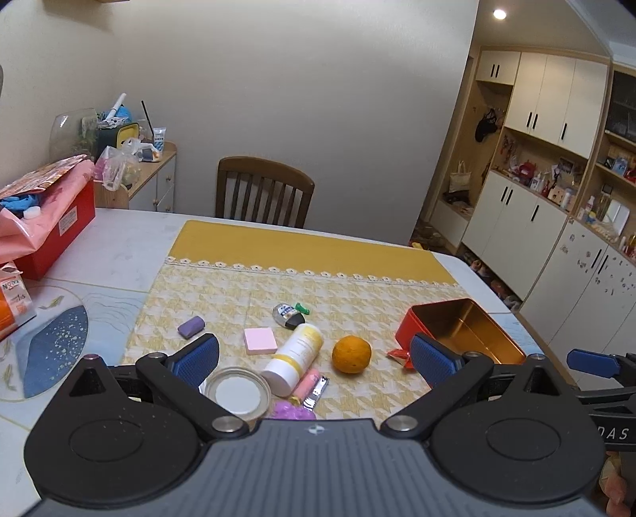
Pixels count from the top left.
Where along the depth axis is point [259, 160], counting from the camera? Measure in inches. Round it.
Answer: 47 inches
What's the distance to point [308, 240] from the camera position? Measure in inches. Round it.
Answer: 28 inches
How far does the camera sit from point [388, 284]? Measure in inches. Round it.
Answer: 25 inches
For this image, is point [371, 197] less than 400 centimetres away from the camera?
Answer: yes
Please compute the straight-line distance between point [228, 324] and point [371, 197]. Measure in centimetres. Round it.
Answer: 120 centimetres
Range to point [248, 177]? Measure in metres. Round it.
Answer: 1.28 metres
